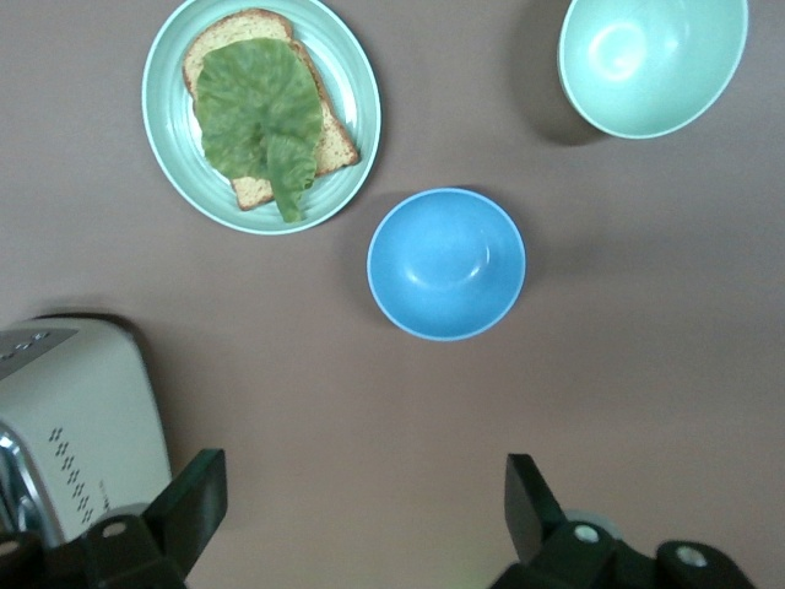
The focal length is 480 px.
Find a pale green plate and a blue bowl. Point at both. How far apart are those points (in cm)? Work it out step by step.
Pale green plate: pixel (336, 52), depth ≈ 39.2 cm
Blue bowl: pixel (445, 252), depth ≈ 45.4 cm
Gap across the image ≈ 18.7 cm
Depth gap = 45.4 - 39.2 = 6.2 cm
Straight-line distance = √(gap across the image² + depth gap²) = √(18.7² + 6.2²) = 19.7 cm
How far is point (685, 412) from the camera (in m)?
0.51
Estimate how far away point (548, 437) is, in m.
0.53
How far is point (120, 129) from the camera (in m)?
0.42
